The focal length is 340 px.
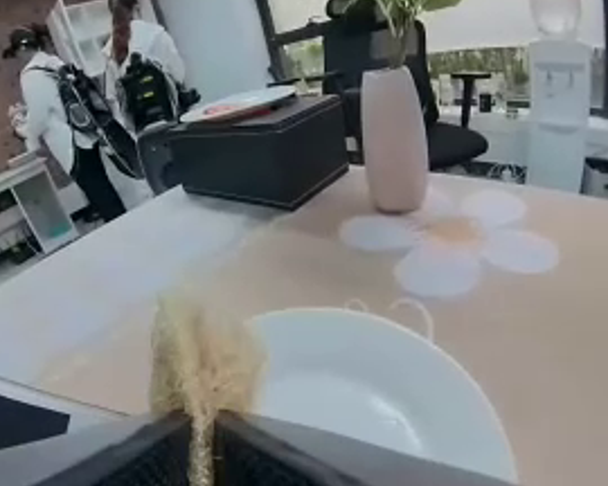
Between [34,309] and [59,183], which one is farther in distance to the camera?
[59,183]

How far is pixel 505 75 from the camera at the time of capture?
2.03 m

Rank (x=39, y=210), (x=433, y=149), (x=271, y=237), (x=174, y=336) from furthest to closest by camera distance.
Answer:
(x=39, y=210), (x=433, y=149), (x=271, y=237), (x=174, y=336)

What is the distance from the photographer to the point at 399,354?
148 mm

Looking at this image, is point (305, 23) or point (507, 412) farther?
point (305, 23)

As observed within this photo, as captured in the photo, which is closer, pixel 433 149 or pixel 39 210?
pixel 433 149

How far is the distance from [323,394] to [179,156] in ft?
1.24

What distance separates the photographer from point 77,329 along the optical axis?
234mm

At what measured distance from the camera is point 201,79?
3.10 meters

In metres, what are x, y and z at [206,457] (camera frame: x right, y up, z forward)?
(-0.028, -0.069, 0.094)

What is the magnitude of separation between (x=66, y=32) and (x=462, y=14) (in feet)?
9.51

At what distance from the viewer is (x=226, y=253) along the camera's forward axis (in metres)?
0.31

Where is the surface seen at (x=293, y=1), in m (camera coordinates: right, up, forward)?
(0.014, 1.995, 2.521)

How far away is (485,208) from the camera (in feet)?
1.02

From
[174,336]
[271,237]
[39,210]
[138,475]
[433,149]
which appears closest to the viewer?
[138,475]

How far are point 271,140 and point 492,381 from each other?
0.27 m

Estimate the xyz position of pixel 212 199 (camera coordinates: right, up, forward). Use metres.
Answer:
(-0.117, 0.058, 0.432)

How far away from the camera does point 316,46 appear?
267.2cm

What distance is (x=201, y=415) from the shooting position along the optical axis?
0.10m

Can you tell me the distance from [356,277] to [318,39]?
9.548 feet

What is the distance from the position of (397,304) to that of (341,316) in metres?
0.08

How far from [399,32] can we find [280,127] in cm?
13.3

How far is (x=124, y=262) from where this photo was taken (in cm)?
32.1
